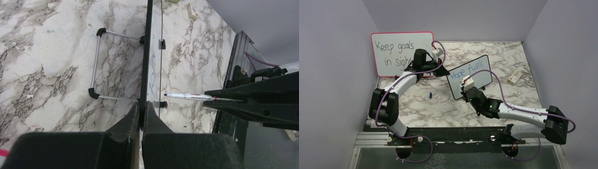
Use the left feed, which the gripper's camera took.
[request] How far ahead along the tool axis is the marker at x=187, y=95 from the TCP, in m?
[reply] 0.058 metres.
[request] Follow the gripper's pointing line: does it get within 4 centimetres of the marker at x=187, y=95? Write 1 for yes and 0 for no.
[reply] 0
